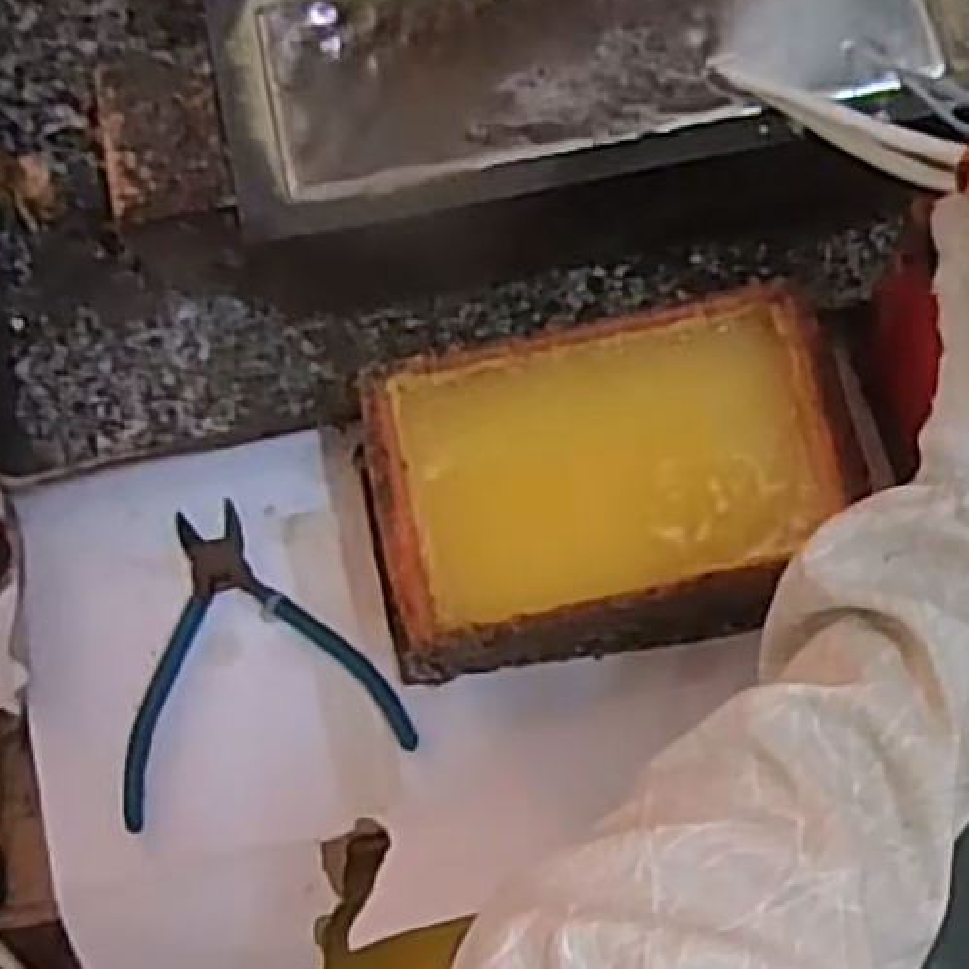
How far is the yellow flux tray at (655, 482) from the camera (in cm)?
57.3
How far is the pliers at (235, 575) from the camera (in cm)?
57.9
